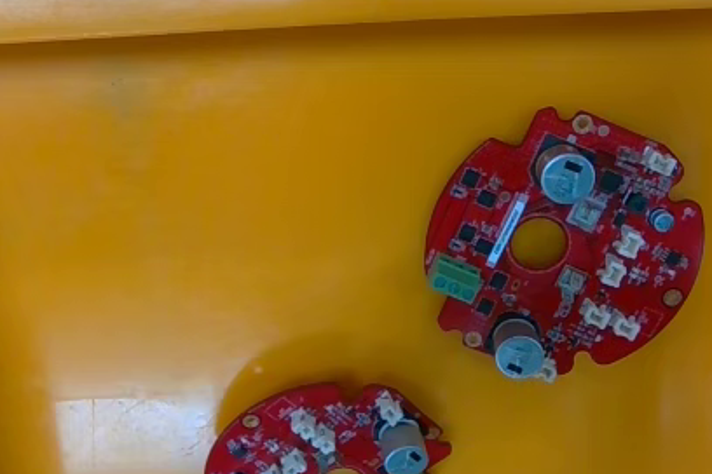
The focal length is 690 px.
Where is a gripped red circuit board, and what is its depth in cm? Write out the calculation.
Position in the image: (629, 258)
Endpoints: (446, 192), (685, 298)
Size in pixels = √((685 − 446)² + (298 − 192)²) = 261 px
Actual size ≈ 9.0 cm
Depth = focal length × actual size / size in pixels = 690 × 9.0 / 261 = 23.8 cm
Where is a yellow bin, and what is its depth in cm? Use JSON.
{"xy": [201, 89], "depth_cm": 21.8}
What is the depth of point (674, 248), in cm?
22.8
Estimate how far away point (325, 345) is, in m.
0.255
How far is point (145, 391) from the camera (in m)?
0.261
